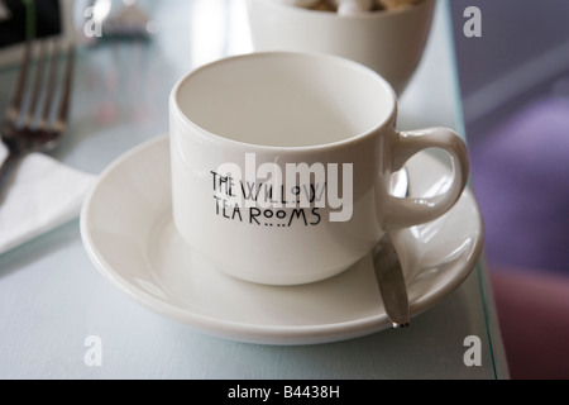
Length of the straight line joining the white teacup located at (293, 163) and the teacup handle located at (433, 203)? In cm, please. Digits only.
6.7
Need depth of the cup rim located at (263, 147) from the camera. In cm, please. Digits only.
37.2
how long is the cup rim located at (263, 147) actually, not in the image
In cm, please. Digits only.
7.6
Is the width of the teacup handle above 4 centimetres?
no
